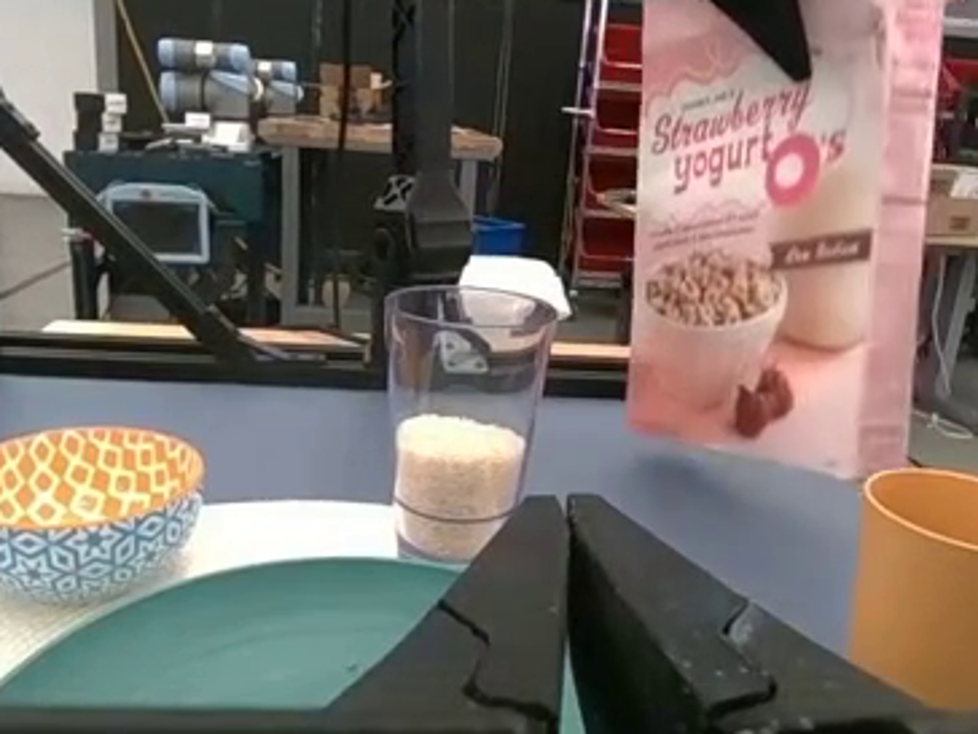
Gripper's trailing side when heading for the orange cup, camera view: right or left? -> left
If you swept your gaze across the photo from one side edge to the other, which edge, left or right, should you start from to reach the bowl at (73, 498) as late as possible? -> right
